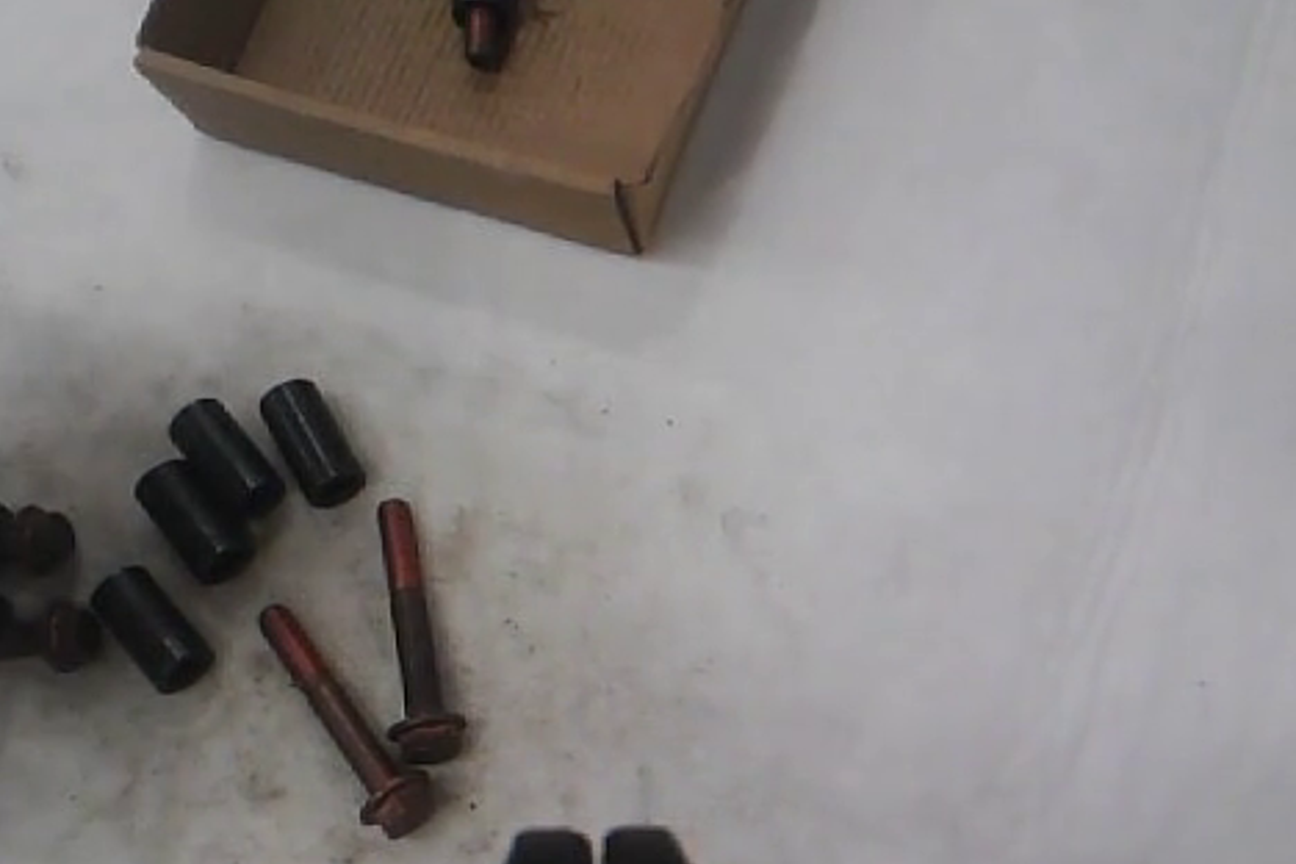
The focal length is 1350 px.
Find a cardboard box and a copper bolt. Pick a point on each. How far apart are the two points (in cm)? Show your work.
Cardboard box: pixel (319, 56), depth ≈ 42.6 cm
Copper bolt: pixel (400, 804), depth ≈ 34.6 cm
Difference in the image plane ≈ 22.2 cm
Depth difference = 42.6 − 34.6 = 8.0 cm
Total distance = √(difference in the image plane² + depth difference²) = √(22.2² + 8.0²) = 23.6 cm
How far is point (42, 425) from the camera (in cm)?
40.8
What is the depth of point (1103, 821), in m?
0.331
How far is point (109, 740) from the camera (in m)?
0.378
